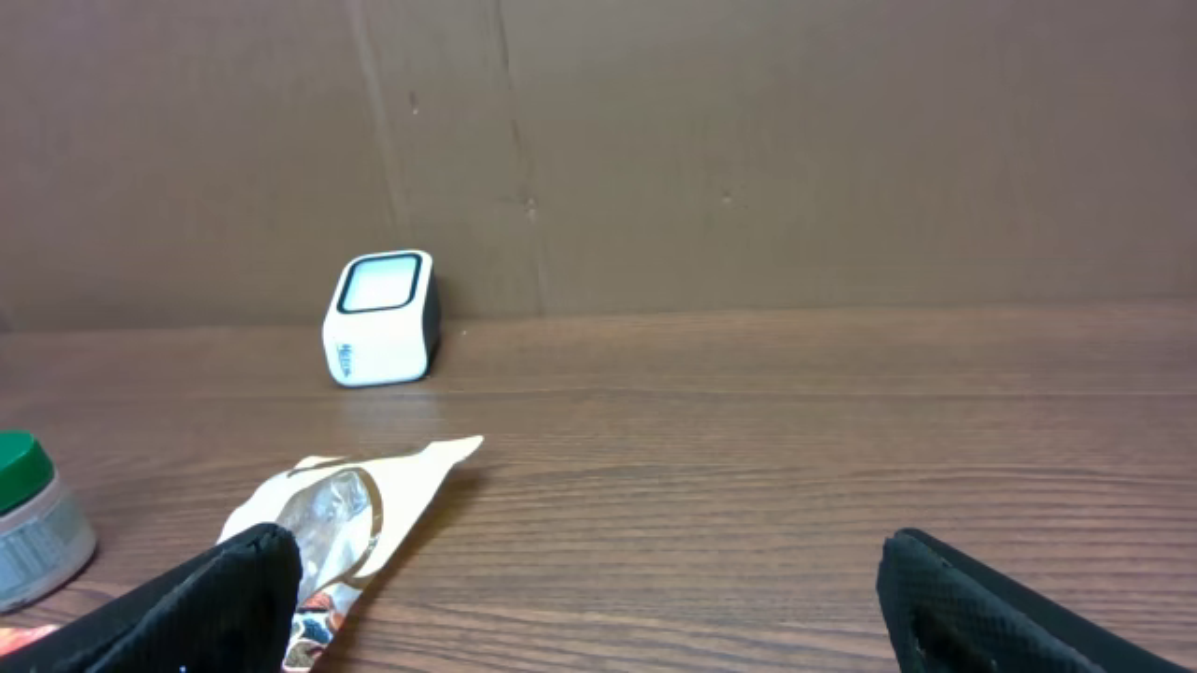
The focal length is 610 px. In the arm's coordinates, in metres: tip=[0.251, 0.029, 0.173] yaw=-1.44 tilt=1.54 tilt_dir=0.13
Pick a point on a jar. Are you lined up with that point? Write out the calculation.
Jar: pixel (47, 539)
Spot straight below the gripper: below the image
Gap right in the image ≈ -0.326 m
Gap up in the image ≈ 0.182 m
Image right, in the arm's axes = (cos(yaw), sin(yaw)) = (cos(-1.44), sin(-1.44)) = (0.130, -0.991)
Image up, in the arm's axes = (-sin(yaw), cos(yaw)) = (0.991, 0.130)
Move = gap right × image right + gap up × image up = -0.326 × (0.130, -0.991) + 0.182 × (0.991, 0.130) = (0.138, 0.347) m
Goal = tip + move = (0.251, 0.029) + (0.138, 0.347) = (0.389, 0.376) m
Distance to move = √(0.138² + 0.347²) = 0.373 m
Lined up (within 0.02 m)? 0.373 ≥ 0.02, so no
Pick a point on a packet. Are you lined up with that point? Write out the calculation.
Packet: pixel (346, 503)
Spot straight below the gripper: below the image
Gap right in the image ≈ -0.154 m
Gap up in the image ≈ 0.190 m
Image right, in the arm's axes = (cos(yaw), sin(yaw)) = (cos(-1.44), sin(-1.44)) = (0.130, -0.991)
Image up, in the arm's axes = (-sin(yaw), cos(yaw)) = (0.991, 0.130)
Move = gap right × image right + gap up × image up = -0.154 × (0.130, -0.991) + 0.190 × (0.991, 0.130) = (0.168, 0.177) m
Goal = tip + move = (0.251, 0.029) + (0.168, 0.177) = (0.419, 0.206) m
Distance to move = √(0.168² + 0.177²) = 0.244 m
Lined up (within 0.02 m)? 0.244 ≥ 0.02, so no
